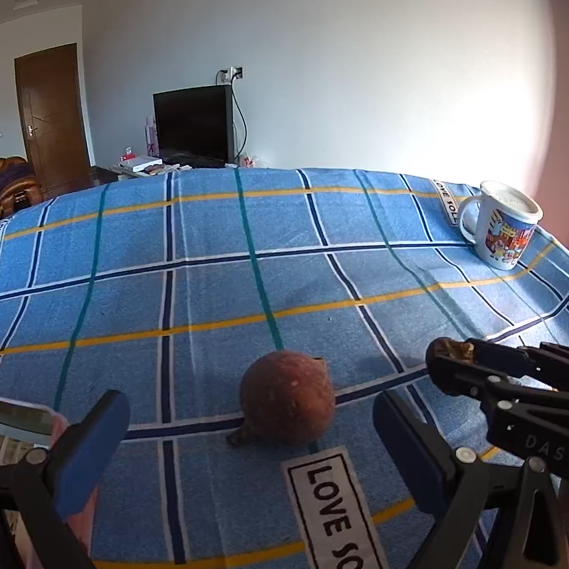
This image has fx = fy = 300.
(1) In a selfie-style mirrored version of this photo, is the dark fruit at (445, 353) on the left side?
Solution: Yes.
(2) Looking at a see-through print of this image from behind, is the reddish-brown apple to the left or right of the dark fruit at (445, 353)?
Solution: Right.
